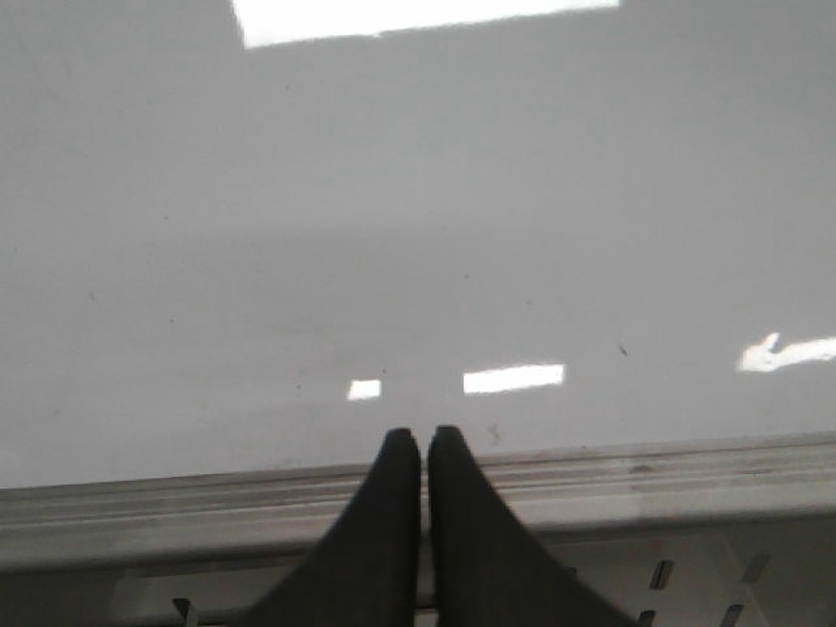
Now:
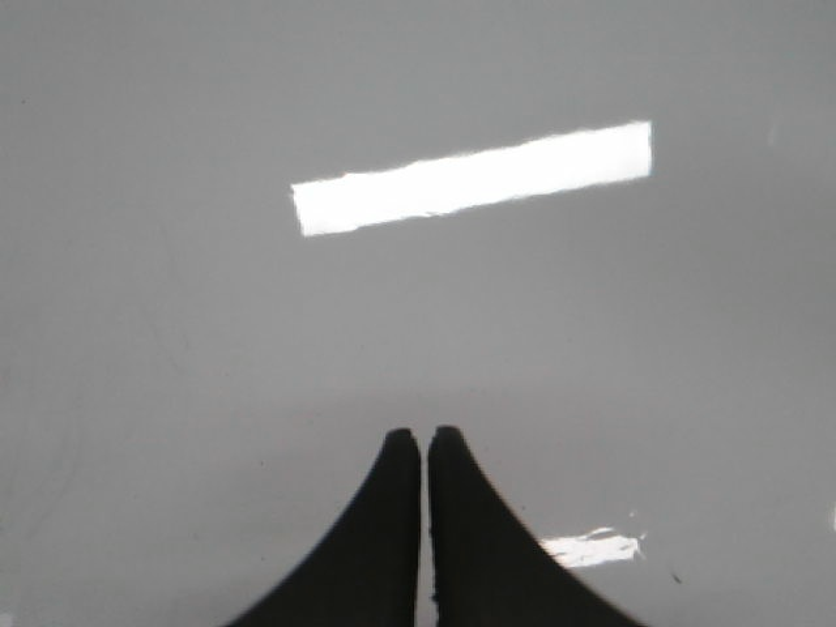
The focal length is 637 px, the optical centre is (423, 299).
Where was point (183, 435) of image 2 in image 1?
[66, 176]
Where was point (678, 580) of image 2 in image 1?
[626, 351]
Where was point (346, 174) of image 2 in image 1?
out of view
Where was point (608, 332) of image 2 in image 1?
[583, 80]
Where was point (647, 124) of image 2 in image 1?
out of view
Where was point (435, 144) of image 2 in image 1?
out of view
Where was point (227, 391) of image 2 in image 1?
[119, 126]
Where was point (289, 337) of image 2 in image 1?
[195, 64]
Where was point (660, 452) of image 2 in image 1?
[624, 219]
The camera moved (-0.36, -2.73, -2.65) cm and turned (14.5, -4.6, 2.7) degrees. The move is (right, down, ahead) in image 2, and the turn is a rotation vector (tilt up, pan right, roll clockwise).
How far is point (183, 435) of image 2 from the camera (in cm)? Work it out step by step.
Match in image 1: (66, 176)
Lens distortion: small
Without the rotation = (66, 176) rotated by (-14.5, 4.6, -2.7) degrees = (133, 355)
Disparity in y = 355 - 435 = -80 px
Pixels from centre = 355 - 299 = 56 px
Depth = (focal length × move down - pixels from centre × move ahead) / disparity = (637 × (-2.73) - 56 × (-2.65)) / (-80) = (-1739.01 - (-148.4)) / (-80) = -1590.61 / (-80) = 19.9 cm
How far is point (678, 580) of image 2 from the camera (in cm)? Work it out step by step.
Match in image 1: (626, 351)
Lens distortion: small
Without the rotation = (626, 351) rotated by (-14.5, 4.6, -2.7) degrees = (703, 513)
Disparity in y = 513 - 580 = -67 px
Pixels from centre = 513 - 299 = 214 px
Depth = (focal length × move down - pixels from centre × move ahead) / disparity = (637 × (-2.73) - 214 × (-2.65)) / (-67) = (-1739.01 - (-567.1)) / (-67) = -1171.91 / (-67) = 17.5 cm
